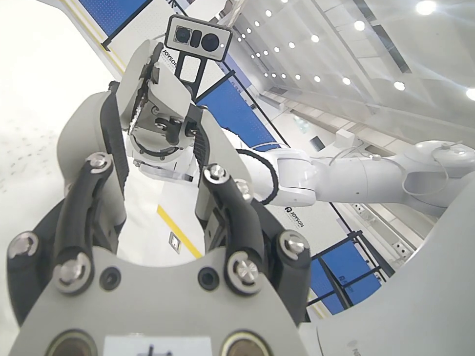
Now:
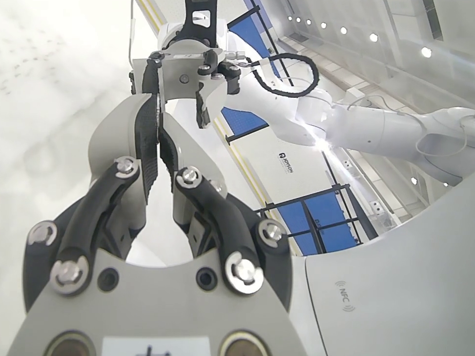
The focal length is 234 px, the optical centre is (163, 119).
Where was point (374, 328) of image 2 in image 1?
out of view
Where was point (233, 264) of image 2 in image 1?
on the gripper
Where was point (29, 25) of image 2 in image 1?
[24, 125]
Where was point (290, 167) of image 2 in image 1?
[299, 220]
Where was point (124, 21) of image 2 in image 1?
hidden
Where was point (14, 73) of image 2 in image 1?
[10, 171]
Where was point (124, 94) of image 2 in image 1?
hidden
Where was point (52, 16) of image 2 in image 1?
[45, 113]
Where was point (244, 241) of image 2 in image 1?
on the gripper
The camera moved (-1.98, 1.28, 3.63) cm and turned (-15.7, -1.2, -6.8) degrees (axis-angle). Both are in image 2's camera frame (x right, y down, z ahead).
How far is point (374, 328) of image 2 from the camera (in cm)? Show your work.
In image 1: out of view, so can't triangulate
Depth ~ 22.6 cm
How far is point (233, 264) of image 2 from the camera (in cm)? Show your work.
In image 1: it moves with the camera, so can't triangulate
Depth ~ 6.0 cm
